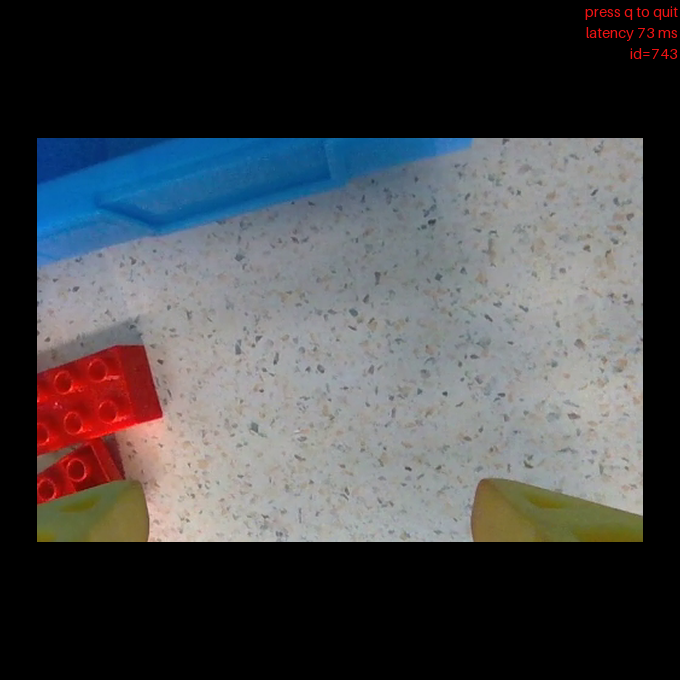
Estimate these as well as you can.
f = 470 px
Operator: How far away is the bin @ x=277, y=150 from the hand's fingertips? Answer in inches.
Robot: 3.6 inches
